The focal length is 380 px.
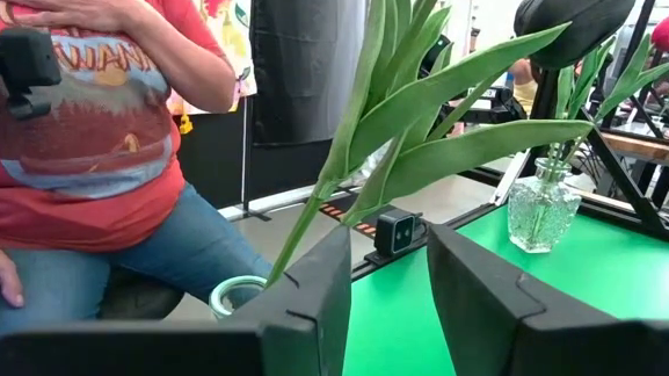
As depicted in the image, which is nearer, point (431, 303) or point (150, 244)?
point (431, 303)

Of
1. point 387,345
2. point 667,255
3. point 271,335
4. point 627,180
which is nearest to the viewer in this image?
point 271,335

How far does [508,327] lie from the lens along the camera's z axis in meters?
0.062

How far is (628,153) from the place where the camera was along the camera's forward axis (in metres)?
1.738

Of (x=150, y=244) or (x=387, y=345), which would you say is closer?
(x=387, y=345)

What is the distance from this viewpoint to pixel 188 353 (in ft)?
0.113

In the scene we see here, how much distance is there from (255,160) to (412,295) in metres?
2.183

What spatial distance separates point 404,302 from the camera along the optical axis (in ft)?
1.224

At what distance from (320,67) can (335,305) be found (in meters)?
2.505

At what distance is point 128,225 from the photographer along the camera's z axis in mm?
647

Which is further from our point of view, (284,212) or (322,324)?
(284,212)

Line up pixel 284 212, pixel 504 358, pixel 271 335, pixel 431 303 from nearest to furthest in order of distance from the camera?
1. pixel 271 335
2. pixel 504 358
3. pixel 431 303
4. pixel 284 212

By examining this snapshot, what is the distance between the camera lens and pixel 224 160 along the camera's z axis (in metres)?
2.300

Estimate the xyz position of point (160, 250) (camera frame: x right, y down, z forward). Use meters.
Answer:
(-0.324, 0.116, 0.711)

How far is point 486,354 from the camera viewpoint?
0.070m

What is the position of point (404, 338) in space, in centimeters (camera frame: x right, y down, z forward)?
(6.1, 13.1, 32.5)

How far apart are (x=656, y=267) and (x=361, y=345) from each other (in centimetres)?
47.3

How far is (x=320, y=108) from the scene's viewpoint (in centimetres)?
259.3

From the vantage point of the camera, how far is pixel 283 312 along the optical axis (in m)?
0.061

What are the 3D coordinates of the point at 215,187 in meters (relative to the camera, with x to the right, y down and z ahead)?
(-0.730, -0.004, 2.328)

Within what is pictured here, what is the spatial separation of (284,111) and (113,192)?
1.849 meters

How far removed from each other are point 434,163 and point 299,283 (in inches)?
4.31

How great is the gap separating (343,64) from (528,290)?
2.649 m
